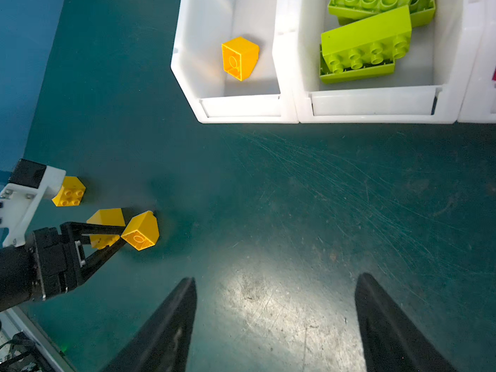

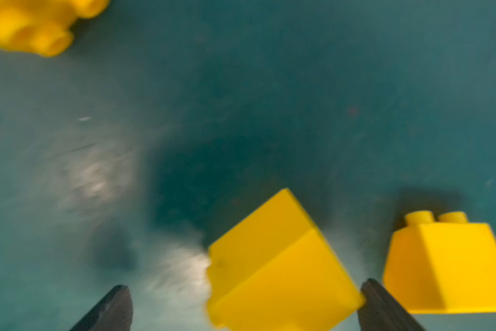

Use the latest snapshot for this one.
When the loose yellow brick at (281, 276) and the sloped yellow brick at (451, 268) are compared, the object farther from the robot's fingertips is the sloped yellow brick.
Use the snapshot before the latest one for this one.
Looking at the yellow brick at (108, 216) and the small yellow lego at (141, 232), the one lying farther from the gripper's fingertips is the yellow brick.
